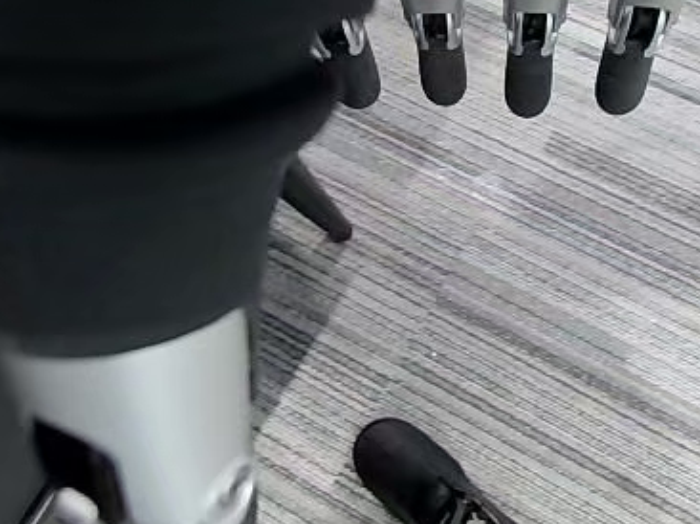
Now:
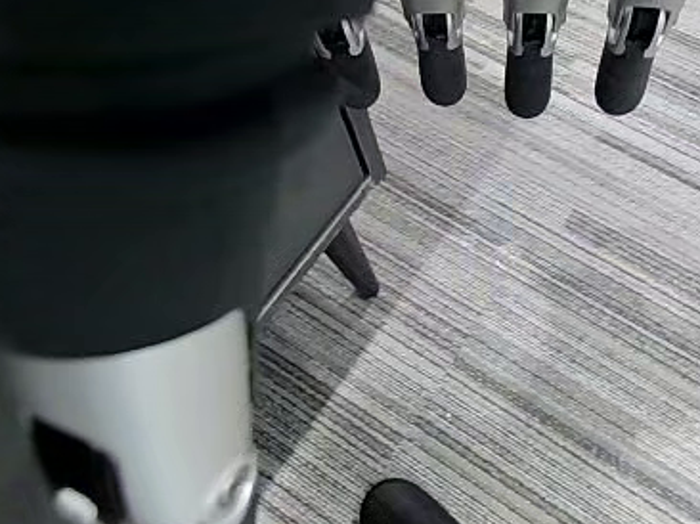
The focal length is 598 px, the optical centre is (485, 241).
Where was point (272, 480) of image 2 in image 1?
[260, 432]
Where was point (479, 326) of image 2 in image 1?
[459, 261]
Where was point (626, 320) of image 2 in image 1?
[612, 244]
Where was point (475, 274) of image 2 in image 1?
[452, 208]
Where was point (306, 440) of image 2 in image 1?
[291, 390]
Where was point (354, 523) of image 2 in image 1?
[347, 466]
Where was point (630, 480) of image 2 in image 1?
[622, 405]
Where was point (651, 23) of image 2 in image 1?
on the gripper
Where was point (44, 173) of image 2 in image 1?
on the gripper
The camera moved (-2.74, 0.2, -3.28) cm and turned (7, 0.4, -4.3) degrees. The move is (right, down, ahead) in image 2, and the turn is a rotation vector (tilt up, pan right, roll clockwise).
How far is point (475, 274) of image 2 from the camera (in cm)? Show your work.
Match in image 1: (452, 208)
Lens distortion: small
Without the rotation = (452, 208) rotated by (-7, -0.4, 4.3) degrees = (448, 279)
Parallax in x = 448 - 475 = -27 px
Pixels from centre = 448 - 485 = -37 px
Depth = (focal length * move right - pixels from centre * move ahead) / parallax = (598 * (-2.74) - (-37) * (-3.28)) / (-27) = (-1638.52 - 121.36) / (-27) = -1759.88 / (-27) = 65.2 cm
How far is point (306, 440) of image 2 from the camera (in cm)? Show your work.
Match in image 1: (291, 390)
Lens distortion: small
Without the rotation = (291, 390) rotated by (-7, -0.4, 4.3) degrees = (265, 455)
Parallax in x = 265 - 306 = -41 px
Pixels from centre = 265 - 485 = -220 px
Depth = (focal length * move right - pixels from centre * move ahead) / parallax = (598 * (-2.74) - (-220) * (-3.28)) / (-41) = (-1638.52 - 721.6) / (-41) = -2360.12 / (-41) = 57.6 cm
